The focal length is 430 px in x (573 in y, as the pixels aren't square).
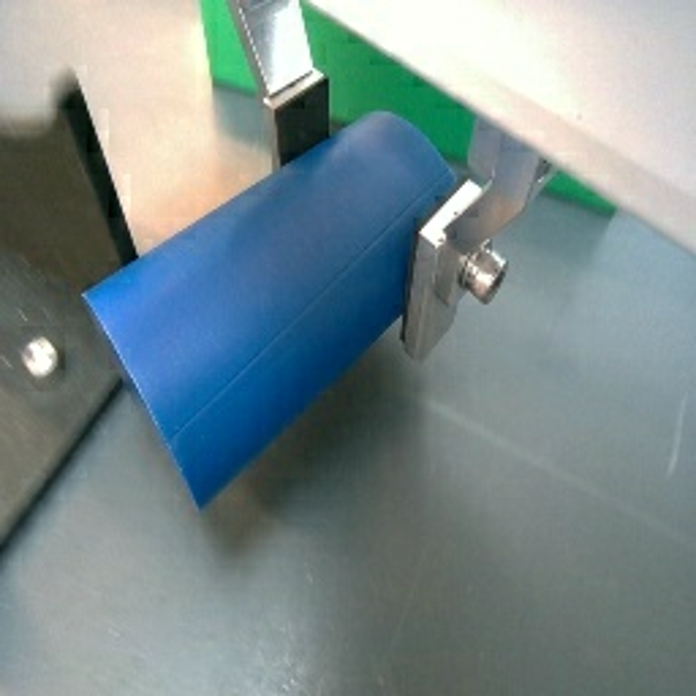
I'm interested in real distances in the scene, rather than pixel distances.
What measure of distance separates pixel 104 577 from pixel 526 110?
0.443ft

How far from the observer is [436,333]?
0.127 metres

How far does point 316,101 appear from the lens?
0.135 meters

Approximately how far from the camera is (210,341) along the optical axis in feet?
0.309

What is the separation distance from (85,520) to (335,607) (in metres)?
0.079

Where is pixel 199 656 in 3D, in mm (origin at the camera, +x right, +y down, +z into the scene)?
(-38, 62, 113)

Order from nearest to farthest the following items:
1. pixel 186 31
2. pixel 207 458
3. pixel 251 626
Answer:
pixel 207 458 < pixel 251 626 < pixel 186 31

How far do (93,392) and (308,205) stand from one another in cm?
9.0

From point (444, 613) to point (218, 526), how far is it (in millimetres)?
69

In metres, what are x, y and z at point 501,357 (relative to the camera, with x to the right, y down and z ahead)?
(0.062, 0.003, 0.163)

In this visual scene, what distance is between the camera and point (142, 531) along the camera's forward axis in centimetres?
12.8

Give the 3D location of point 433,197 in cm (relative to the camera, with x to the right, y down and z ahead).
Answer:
(2.7, -3.3, 12.3)

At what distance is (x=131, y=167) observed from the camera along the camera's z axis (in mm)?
211

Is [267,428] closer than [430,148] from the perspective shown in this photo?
Yes

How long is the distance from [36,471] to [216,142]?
14.7 cm

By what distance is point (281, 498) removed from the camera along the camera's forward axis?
5.28 inches

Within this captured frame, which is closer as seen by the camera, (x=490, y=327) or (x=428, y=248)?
(x=428, y=248)

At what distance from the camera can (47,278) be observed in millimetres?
164

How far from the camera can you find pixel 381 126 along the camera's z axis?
0.425ft

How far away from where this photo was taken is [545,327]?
17.1 cm

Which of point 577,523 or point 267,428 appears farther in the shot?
point 577,523

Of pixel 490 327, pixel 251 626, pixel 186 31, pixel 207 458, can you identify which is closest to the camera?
pixel 207 458

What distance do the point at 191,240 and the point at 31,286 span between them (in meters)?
0.100
